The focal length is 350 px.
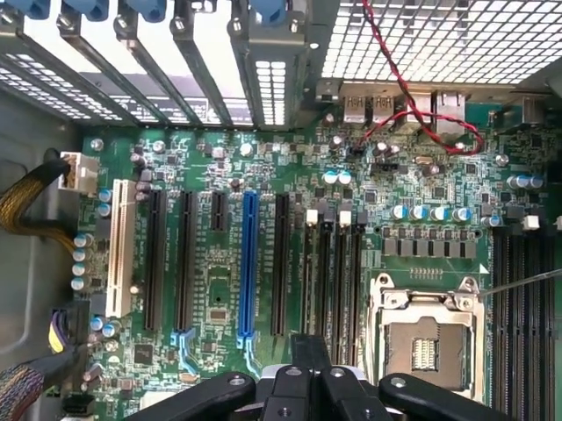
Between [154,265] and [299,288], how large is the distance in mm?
94

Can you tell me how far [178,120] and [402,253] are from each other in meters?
0.17

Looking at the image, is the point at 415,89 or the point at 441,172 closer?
the point at 415,89

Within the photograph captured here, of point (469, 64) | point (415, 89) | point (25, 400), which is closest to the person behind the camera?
point (25, 400)

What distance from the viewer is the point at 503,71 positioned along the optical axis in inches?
7.05

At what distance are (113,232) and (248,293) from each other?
0.301ft

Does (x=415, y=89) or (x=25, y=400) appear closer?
(x=25, y=400)

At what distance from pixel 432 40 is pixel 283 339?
0.612ft

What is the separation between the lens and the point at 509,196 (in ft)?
0.75

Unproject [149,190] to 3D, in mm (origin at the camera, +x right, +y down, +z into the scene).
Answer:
(-85, -16, 225)

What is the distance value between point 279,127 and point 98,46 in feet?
0.38

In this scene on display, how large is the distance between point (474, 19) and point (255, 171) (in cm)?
14.2

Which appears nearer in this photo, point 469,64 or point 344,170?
point 469,64

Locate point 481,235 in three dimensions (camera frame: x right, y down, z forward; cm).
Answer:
(13.3, 1.4, 22.7)

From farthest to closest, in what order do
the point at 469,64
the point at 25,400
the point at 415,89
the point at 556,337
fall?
the point at 556,337, the point at 415,89, the point at 469,64, the point at 25,400

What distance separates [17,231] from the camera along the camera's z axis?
0.576ft

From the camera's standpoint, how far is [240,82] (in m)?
0.16

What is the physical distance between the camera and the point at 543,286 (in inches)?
8.73

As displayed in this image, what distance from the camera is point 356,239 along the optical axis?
0.728 ft

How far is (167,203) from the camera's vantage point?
0.23m

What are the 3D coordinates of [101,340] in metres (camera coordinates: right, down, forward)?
(-0.117, 0.083, 0.225)

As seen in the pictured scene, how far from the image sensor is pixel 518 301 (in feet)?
0.73

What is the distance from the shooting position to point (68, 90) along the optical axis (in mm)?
173
